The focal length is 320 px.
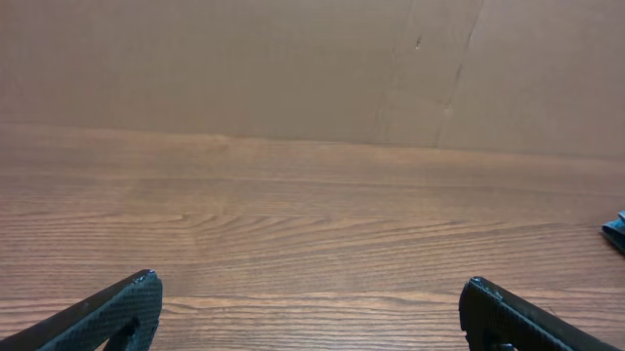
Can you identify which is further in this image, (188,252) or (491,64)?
(491,64)

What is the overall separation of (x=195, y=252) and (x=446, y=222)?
32.6 cm

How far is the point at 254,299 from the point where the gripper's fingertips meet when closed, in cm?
21.9

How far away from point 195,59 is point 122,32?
0.376ft

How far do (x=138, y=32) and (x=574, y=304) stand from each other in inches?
27.16

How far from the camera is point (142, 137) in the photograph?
554 mm

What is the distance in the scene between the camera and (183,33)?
20.17 inches

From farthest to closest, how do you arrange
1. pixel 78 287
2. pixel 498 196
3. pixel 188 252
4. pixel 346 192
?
pixel 498 196 > pixel 346 192 > pixel 188 252 > pixel 78 287

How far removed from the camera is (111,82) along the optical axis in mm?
532

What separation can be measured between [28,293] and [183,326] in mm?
138

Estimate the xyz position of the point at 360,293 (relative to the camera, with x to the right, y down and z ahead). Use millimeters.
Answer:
(46, 115, 312)

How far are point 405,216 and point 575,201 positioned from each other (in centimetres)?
33.8

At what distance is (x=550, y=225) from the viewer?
0.462 m

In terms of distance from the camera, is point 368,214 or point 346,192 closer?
point 368,214

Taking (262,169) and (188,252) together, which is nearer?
(188,252)

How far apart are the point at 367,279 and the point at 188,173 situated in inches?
11.82

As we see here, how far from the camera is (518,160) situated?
2.210 ft

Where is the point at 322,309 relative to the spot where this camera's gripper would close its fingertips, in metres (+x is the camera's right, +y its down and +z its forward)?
(0.009, 0.088, 0.196)

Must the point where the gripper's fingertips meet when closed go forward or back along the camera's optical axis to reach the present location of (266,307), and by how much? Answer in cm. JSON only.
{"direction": "forward", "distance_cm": 19.1}

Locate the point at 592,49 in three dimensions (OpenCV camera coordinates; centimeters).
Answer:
(55.5, -25.6, 62.7)

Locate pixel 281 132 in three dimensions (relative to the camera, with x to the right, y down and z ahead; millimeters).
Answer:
(-63, -88, 615)

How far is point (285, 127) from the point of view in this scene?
611 millimetres

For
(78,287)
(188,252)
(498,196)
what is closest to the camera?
(78,287)

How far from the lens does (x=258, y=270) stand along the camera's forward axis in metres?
0.323

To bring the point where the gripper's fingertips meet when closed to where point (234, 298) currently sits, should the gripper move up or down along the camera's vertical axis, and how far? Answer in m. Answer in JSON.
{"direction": "down", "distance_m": 0.078}

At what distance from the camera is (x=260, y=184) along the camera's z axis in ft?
1.526

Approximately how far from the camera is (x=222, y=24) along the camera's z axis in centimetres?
51.5
